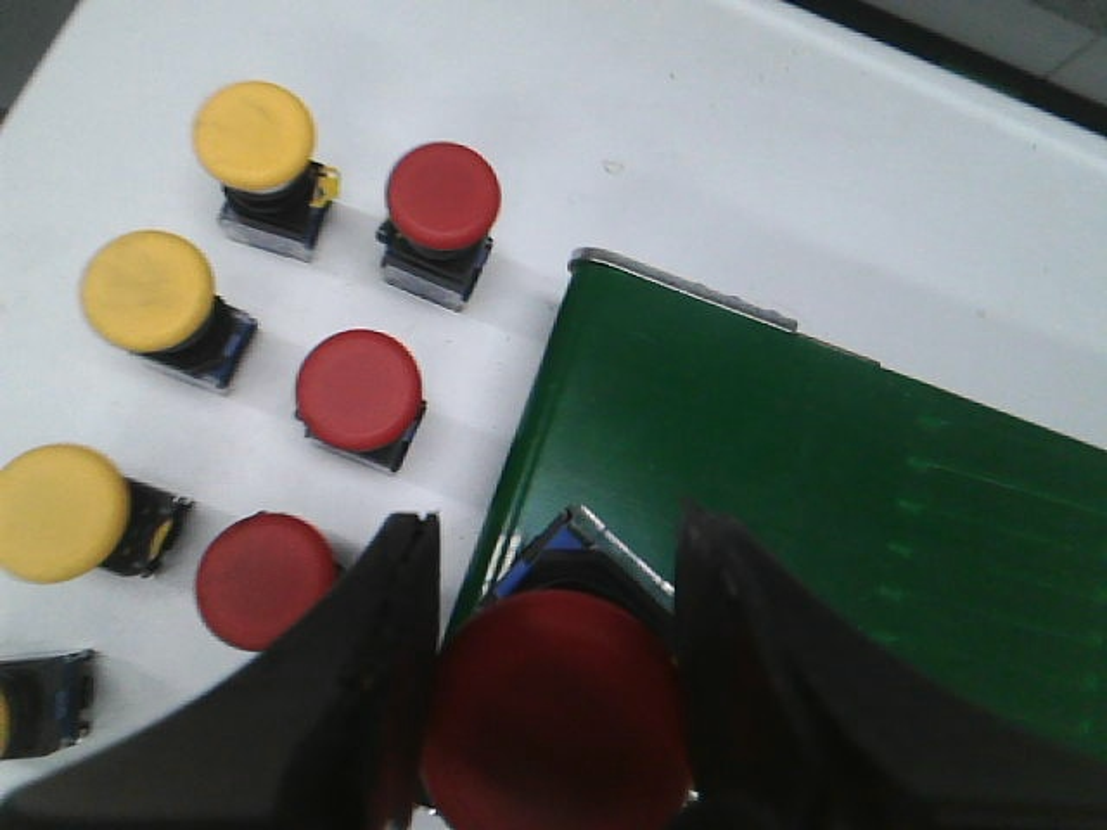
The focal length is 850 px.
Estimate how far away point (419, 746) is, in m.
0.107
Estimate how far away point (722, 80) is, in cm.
39.3
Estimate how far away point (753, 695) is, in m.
0.089
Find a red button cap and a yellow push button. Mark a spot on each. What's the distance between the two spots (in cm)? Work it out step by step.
Red button cap: at (267, 569), depth: about 24.5 cm
Yellow push button: at (147, 289), depth: about 25.5 cm
Offset in the image plane: about 9.0 cm
Depth offset = 25.5 - 24.5 = 1.0 cm
Distance = sqrt(offset in the image plane^2 + depth offset^2) = sqrt(9.0^2 + 1.0^2) = 9.1 cm
